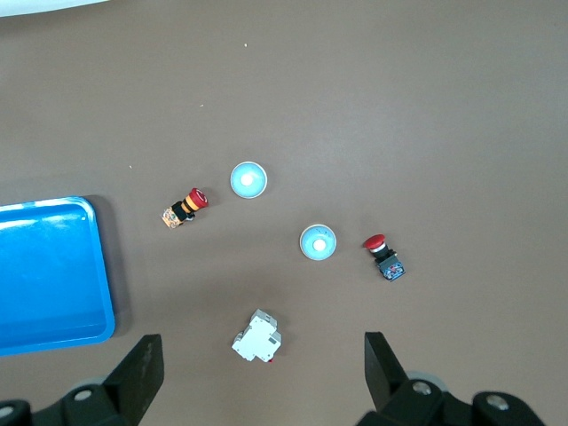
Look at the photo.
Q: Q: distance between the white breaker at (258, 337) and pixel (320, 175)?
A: About 11.9 in
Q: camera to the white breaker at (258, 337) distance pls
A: About 23.5 in
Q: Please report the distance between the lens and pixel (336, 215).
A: About 24.0 in
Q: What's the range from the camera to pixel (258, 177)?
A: About 22.7 in
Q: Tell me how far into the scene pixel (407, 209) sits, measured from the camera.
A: About 23.9 in
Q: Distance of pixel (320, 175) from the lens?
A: About 23.8 in
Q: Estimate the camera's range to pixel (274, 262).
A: About 24.3 in
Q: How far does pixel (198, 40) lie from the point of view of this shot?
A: About 23.1 in
